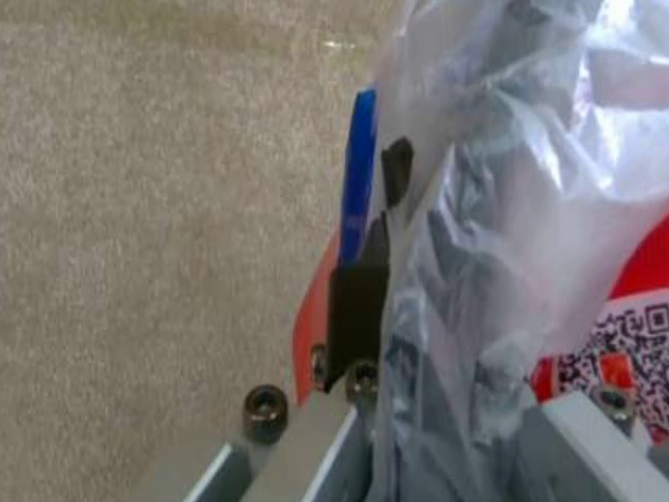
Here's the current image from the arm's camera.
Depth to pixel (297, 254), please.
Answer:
49 centimeters
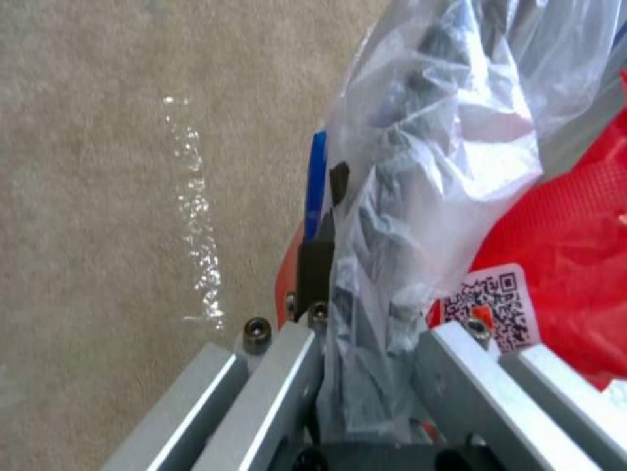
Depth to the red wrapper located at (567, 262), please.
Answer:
13 centimeters
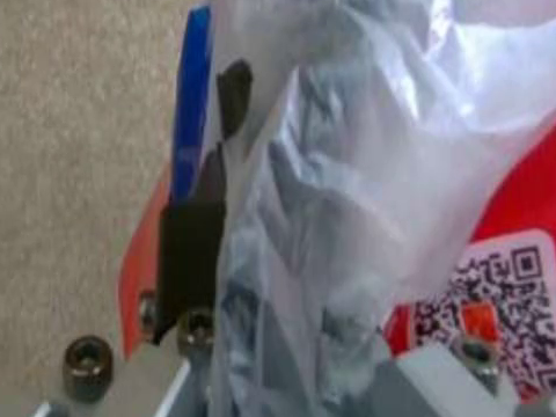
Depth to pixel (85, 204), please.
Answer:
43 centimeters
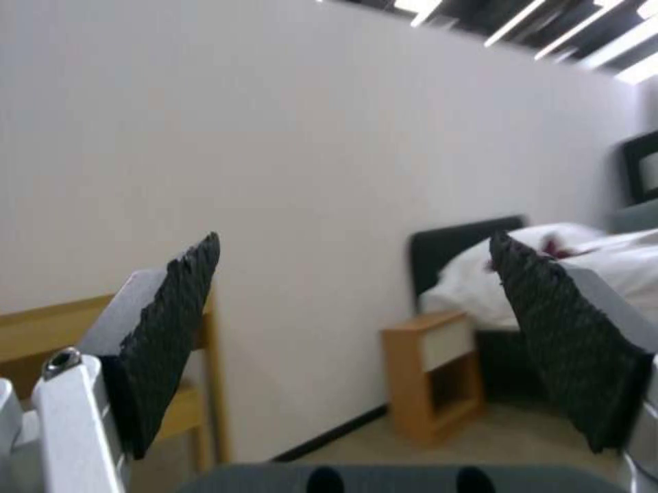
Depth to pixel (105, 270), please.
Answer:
143 centimeters
